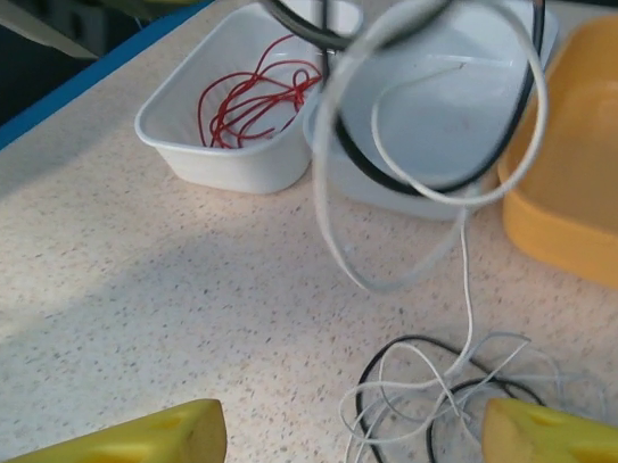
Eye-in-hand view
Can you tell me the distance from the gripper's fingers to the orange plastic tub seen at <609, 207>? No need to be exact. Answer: My estimate: 32 centimetres.
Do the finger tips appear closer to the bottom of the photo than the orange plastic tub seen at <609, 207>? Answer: Yes.
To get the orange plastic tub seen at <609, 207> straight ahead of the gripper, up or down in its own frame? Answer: Go down.
